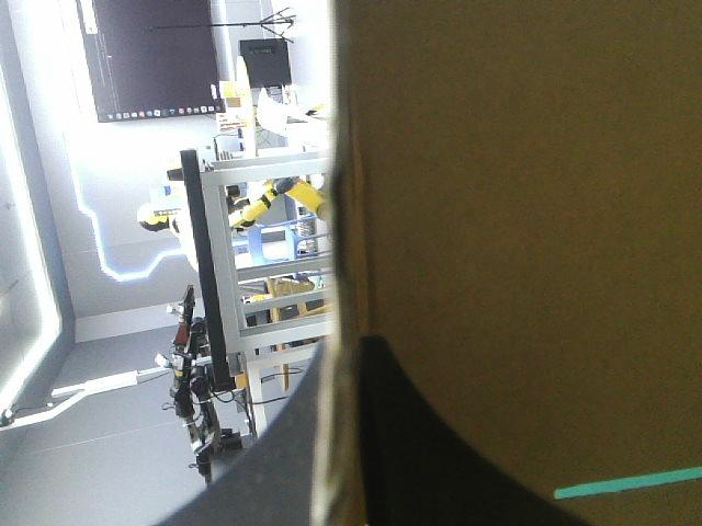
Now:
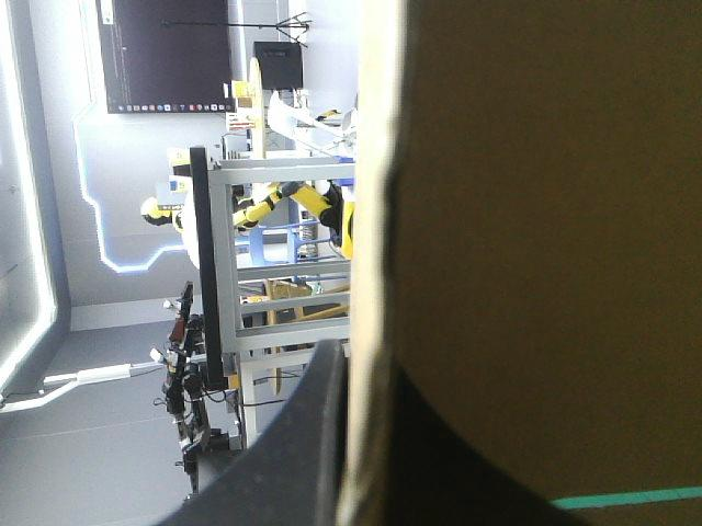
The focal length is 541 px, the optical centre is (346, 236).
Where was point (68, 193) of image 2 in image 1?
[64, 205]
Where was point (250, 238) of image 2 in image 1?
[249, 237]
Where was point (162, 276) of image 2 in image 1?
[164, 282]
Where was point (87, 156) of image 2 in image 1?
[79, 166]
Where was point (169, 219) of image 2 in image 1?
[166, 224]
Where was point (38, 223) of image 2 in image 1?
[36, 236]
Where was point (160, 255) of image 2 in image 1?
[160, 261]
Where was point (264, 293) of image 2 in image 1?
[266, 291]
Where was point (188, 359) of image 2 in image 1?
[193, 362]
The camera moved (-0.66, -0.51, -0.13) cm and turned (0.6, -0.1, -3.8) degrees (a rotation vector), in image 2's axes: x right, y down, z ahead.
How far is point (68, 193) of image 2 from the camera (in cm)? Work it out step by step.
Match in image 1: (64, 205)
Lens distortion: small
Without the rotation = (64, 205) rotated by (-0.6, 0.1, 3.8) degrees = (68, 192)
Shift in y = 192 - 193 = -1 px, too small to triangulate
Depth ~ 480.8 cm
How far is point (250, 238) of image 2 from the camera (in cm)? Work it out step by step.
Match in image 1: (249, 237)
Lens distortion: small
Without the rotation = (249, 237) rotated by (-0.6, 0.1, 3.8) degrees = (250, 236)
Shift in y = 236 - 238 = -2 px, too small to triangulate
Depth ~ 380.0 cm
